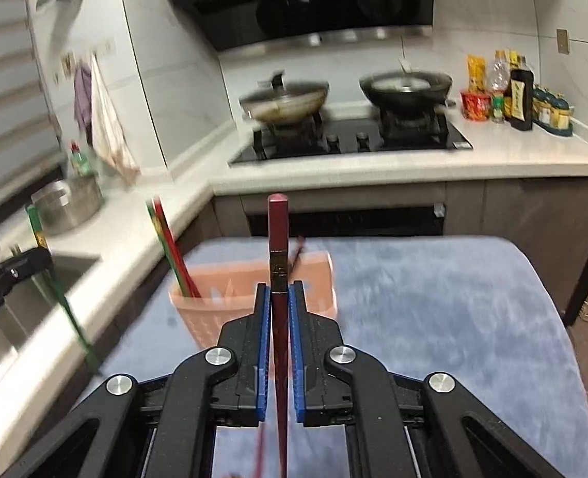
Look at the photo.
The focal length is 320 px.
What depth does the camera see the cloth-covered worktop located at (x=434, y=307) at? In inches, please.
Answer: 17.4
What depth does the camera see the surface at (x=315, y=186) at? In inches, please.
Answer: 34.2
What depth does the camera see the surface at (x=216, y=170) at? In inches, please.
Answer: 39.1
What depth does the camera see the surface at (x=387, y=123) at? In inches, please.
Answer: 40.1
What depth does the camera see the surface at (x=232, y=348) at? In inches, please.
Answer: 3.5
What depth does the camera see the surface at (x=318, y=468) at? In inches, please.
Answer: 11.2
